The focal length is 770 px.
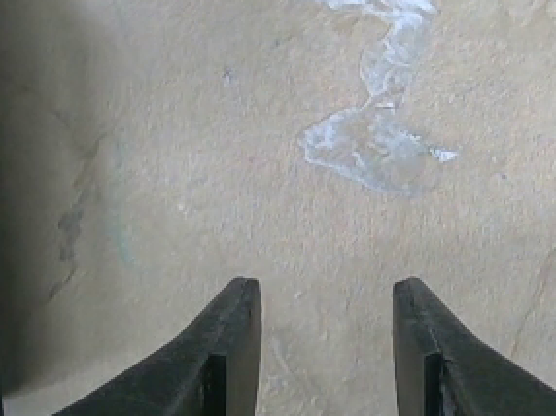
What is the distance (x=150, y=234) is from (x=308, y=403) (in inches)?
2.35

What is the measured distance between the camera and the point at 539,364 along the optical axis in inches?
7.26

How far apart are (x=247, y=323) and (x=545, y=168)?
96 millimetres

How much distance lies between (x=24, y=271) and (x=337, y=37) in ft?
0.339

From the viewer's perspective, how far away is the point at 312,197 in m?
0.192

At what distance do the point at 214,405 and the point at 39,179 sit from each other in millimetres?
132

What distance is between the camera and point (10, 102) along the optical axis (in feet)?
0.677

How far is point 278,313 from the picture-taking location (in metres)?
0.196

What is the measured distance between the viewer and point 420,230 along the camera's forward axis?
188 millimetres

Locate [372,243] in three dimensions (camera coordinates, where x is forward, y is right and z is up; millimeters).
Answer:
(190, 24, -9)

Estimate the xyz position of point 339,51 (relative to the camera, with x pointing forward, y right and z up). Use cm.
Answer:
(18.9, 1.5, 3.9)

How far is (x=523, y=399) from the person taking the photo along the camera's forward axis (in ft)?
0.280

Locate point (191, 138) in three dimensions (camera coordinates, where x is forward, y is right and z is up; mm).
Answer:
(198, -22, 18)

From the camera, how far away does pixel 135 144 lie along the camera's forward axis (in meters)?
0.201

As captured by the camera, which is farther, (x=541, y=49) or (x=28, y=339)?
(x=28, y=339)

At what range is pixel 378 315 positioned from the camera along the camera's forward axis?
0.627 ft

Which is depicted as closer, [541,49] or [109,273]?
[541,49]

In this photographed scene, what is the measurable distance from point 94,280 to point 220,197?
0.135 feet

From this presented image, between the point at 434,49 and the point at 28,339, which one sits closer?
the point at 434,49

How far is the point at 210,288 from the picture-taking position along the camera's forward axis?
7.84 inches
